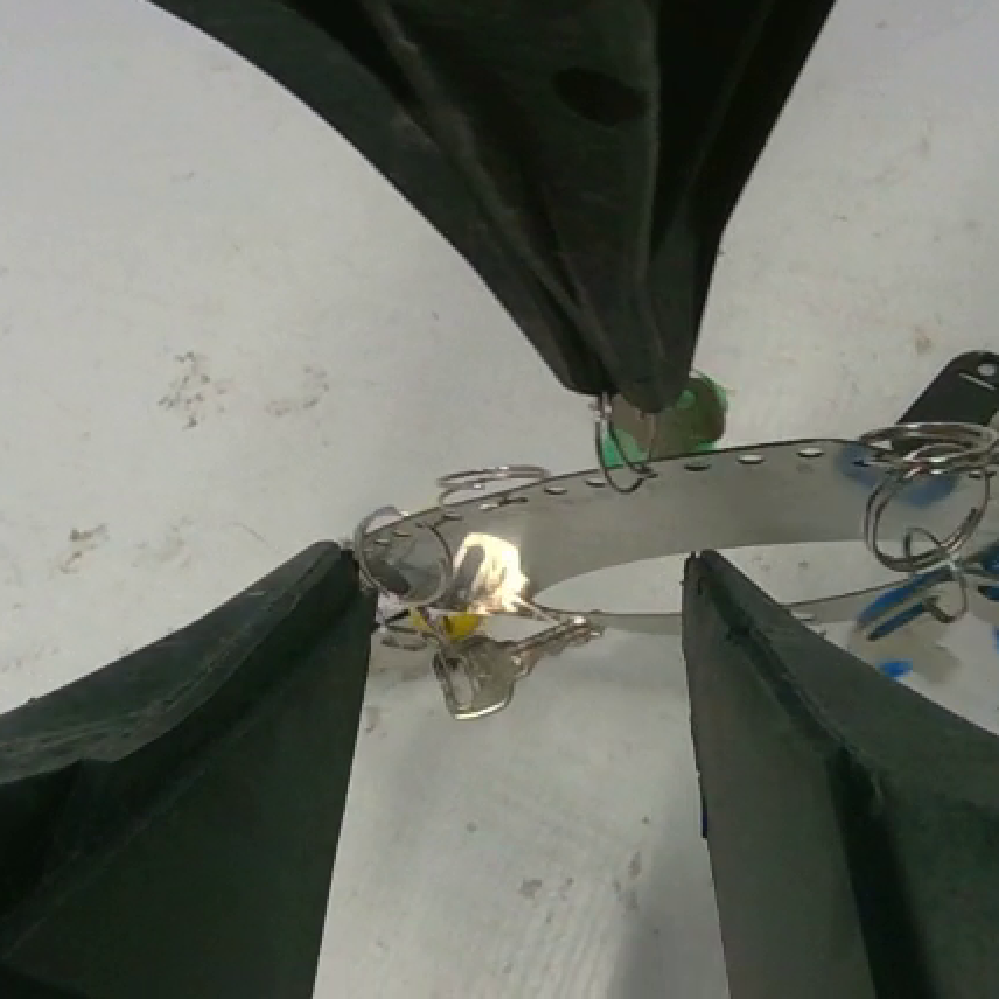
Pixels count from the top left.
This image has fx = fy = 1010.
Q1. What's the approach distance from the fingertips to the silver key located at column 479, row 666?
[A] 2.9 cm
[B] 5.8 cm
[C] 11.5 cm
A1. [B]

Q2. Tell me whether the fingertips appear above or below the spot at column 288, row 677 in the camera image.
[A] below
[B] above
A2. [B]

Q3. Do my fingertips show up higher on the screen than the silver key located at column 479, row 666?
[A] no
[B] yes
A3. [B]

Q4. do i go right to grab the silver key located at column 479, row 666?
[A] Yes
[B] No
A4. [B]

